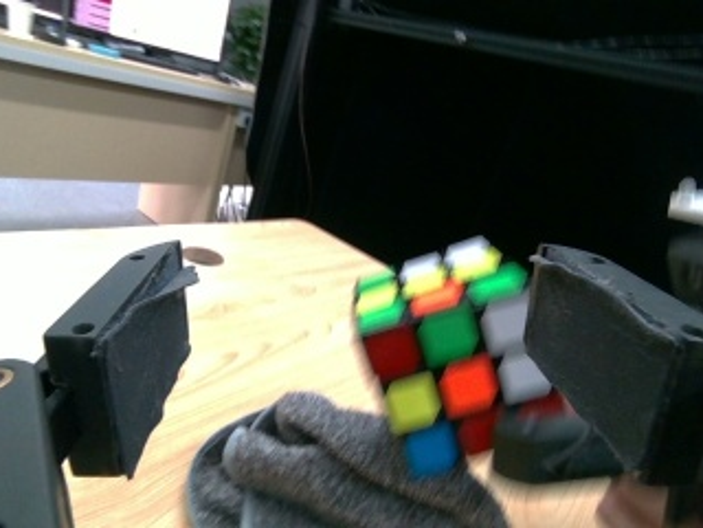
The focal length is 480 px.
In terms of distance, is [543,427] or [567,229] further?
[567,229]

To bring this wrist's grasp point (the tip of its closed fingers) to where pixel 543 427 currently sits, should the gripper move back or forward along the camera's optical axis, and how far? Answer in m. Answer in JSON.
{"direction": "forward", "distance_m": 0.039}

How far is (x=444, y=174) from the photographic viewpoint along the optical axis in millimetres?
1421

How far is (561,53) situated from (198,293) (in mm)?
1053

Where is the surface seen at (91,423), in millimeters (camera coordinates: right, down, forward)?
(-37, 22, 64)

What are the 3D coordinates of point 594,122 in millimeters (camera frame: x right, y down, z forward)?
(572, -337, 1182)

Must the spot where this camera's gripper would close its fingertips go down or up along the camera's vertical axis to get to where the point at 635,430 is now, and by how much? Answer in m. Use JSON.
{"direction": "down", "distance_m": 0.022}

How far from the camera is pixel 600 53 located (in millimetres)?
1092

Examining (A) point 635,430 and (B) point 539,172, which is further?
(B) point 539,172

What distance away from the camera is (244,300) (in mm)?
454

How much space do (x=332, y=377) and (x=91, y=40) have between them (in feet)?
5.913

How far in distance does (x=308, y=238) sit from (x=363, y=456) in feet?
1.611

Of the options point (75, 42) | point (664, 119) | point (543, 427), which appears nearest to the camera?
point (543, 427)

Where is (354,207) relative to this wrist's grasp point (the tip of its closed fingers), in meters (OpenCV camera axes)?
(0.007, -0.191, 1.509)

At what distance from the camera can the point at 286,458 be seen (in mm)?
213

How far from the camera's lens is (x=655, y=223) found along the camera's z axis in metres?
1.151

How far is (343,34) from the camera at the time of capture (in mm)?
1528

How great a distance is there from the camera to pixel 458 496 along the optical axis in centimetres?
19.9

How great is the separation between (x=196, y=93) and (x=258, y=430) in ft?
5.868

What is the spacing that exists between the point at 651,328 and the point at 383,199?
150.1 cm

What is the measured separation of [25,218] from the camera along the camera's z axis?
1.613 meters

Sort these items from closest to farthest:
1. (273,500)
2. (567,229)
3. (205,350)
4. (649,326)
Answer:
(649,326) → (273,500) → (205,350) → (567,229)

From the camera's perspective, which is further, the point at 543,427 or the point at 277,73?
the point at 277,73

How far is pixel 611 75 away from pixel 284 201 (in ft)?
3.376

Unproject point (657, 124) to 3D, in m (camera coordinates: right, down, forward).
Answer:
(0.672, -0.308, 1.109)

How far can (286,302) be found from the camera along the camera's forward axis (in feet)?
1.562

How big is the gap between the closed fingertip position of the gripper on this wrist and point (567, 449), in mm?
94
